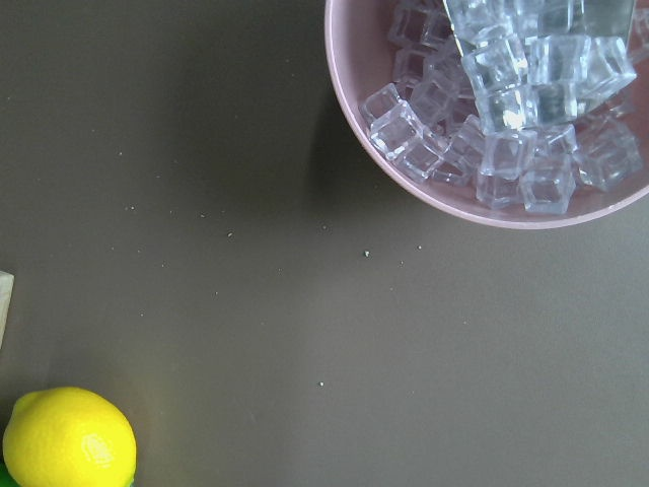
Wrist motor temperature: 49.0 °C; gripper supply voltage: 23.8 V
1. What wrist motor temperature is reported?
49.0 °C
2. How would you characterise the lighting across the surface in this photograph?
The lighting is uneven, with the surface darker towards the upper left and brighter towards the lower right.
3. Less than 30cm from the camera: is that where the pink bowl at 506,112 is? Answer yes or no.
Yes
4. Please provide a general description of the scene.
A pink bowl filled with clear, ice-like cubes is partly visible at the upper right of a dark grey-brown surface. A yellow, lemon-like object is at the lower left with something green beside it, and part of a pale object appears at the left edge. Small light specks are scattered across the surface.
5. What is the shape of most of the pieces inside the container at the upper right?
Cubes
